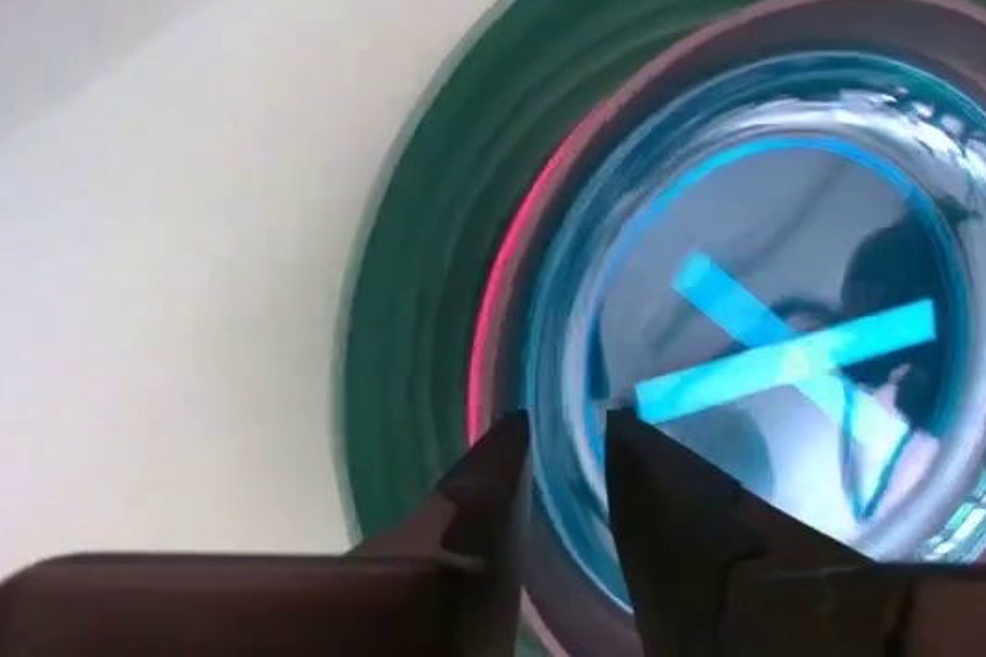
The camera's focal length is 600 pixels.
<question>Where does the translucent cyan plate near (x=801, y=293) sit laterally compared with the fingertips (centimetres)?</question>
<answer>7.1 cm to the right</answer>
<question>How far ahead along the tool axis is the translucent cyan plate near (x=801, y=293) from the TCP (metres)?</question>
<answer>About 0.063 m</answer>
